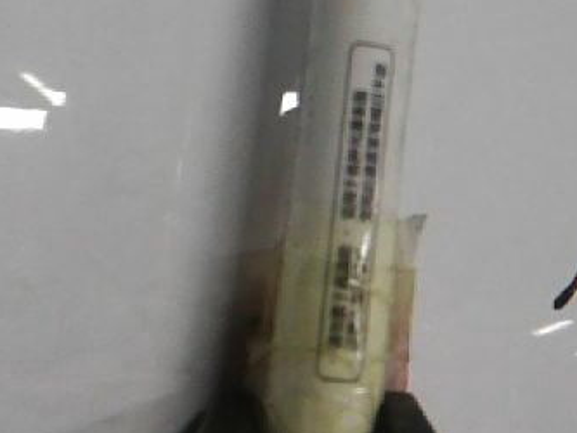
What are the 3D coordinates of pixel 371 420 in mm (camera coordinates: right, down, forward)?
(9, 23, 97)

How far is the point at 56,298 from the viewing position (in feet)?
0.329

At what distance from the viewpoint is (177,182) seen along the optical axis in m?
0.108

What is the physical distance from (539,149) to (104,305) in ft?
0.270

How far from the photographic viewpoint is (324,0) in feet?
0.327

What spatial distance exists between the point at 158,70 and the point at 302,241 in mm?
29

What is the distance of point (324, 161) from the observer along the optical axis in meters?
0.096

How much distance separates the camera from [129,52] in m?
0.103

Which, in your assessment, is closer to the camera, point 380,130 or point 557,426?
point 380,130

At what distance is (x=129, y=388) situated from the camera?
107 mm

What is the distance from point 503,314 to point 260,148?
0.190 ft

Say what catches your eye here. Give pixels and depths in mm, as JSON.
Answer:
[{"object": "taped white marker", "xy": [359, 180], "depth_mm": 95}]

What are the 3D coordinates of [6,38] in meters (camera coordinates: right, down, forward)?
(-0.031, -0.019, 0.094)

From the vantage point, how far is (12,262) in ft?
0.318

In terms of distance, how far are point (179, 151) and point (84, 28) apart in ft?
0.061

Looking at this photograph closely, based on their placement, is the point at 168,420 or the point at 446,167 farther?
the point at 446,167

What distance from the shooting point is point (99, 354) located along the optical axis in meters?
0.104
